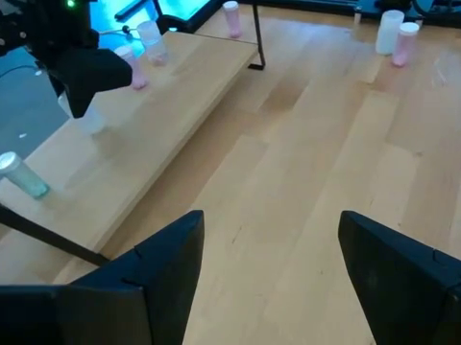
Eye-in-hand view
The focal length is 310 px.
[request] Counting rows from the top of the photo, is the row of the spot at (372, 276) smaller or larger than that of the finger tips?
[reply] The row number is larger for the spot at (372, 276).
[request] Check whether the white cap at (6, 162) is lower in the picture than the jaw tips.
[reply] No.
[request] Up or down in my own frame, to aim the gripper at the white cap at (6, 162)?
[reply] Move the gripper down.
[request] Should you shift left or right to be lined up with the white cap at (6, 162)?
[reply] left
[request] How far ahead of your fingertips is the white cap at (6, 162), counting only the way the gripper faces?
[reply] Estimated 22.5 centimetres.
